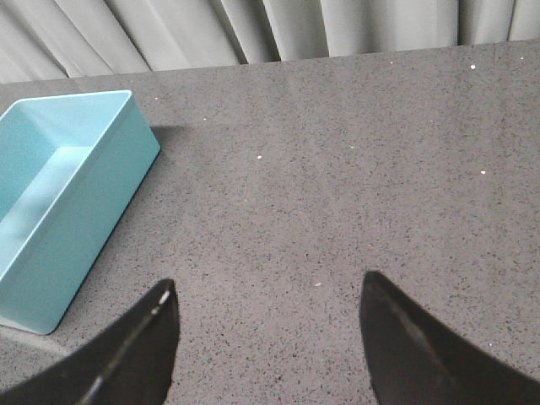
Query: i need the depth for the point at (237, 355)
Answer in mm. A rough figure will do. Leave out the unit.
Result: 393
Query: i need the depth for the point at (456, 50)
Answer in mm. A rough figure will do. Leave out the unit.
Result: 577
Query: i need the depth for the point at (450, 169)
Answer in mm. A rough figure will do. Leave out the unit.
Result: 456
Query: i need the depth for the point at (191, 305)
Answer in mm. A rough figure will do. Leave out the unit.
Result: 444
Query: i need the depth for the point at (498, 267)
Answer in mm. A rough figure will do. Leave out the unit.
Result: 374
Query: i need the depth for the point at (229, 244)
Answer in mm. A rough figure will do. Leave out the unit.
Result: 481
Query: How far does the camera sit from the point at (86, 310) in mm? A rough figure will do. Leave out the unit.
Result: 481
